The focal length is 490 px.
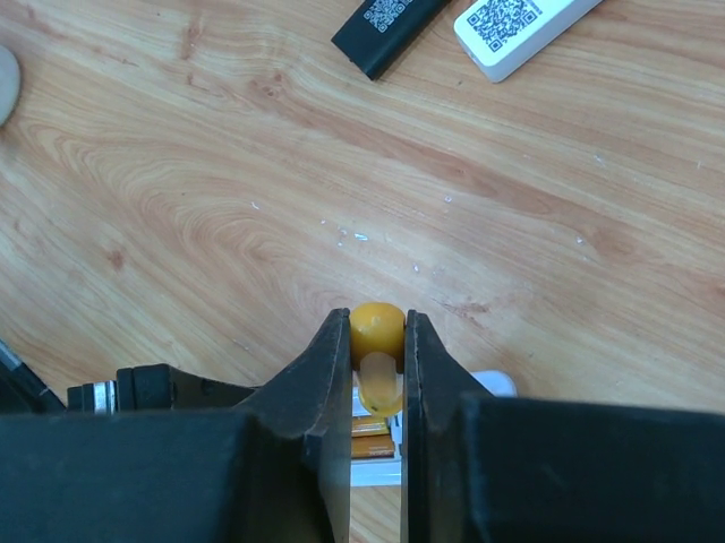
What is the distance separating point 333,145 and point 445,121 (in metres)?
0.069

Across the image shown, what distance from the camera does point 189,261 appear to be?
33.0 centimetres

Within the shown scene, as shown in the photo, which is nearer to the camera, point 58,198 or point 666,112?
point 666,112

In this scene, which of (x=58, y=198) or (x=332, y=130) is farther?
(x=58, y=198)

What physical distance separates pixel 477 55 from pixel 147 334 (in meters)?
0.273

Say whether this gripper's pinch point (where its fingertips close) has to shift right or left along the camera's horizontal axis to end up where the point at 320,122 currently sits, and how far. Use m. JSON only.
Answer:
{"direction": "left", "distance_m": 0.024}

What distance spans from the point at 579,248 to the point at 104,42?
39.8 cm

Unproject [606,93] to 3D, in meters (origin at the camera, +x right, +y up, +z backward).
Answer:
(0.118, 0.086, -0.229)

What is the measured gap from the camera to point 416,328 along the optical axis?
12.6cm

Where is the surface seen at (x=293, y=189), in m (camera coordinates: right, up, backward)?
(-0.042, 0.051, -0.300)

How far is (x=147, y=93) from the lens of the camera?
36.8 centimetres

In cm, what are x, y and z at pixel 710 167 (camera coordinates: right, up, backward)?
(15.3, 4.6, -20.7)

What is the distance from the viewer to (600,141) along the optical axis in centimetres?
22.8

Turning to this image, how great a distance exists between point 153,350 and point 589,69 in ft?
1.027

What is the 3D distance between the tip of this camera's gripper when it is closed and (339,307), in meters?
0.129

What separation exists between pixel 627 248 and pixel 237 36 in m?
0.283

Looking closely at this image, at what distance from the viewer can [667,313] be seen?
20.8 cm

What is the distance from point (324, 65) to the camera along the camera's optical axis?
0.302 m

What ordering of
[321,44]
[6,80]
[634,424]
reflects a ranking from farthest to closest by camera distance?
[6,80]
[321,44]
[634,424]

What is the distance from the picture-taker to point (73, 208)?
38.9 centimetres

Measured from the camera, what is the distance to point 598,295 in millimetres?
221

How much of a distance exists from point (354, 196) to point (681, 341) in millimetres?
178

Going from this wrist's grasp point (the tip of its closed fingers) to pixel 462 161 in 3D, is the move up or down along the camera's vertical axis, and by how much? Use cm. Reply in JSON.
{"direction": "up", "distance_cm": 7.6}

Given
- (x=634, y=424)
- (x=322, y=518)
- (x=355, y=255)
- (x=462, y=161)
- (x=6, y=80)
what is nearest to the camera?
(x=634, y=424)

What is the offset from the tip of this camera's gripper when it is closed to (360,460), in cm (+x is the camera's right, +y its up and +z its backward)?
(0.1, -7.8, -9.3)

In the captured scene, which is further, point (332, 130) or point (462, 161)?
point (332, 130)

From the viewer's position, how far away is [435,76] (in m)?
0.269
